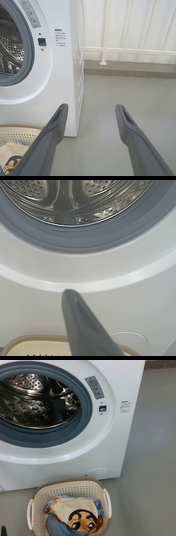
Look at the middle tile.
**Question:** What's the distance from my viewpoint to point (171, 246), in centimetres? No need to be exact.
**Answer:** 47 centimetres

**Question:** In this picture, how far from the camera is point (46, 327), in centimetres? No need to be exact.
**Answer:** 54 centimetres

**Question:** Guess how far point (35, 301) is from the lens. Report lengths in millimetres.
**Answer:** 487 millimetres

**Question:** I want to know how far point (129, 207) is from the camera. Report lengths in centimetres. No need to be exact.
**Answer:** 46 centimetres

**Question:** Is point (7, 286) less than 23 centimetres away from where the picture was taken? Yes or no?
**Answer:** no

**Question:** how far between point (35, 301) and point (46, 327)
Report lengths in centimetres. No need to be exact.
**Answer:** 8 centimetres

